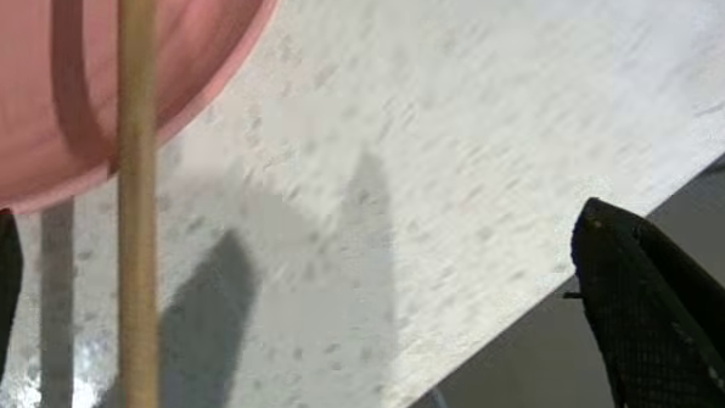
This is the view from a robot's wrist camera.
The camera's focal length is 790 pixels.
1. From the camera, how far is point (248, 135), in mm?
207 millimetres
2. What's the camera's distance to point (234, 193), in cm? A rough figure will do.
20 centimetres
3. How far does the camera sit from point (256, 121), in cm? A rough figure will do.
21 centimetres
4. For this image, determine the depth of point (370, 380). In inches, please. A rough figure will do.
8 inches
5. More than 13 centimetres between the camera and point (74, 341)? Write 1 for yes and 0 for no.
1
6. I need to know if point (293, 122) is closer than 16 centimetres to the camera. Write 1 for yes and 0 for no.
0
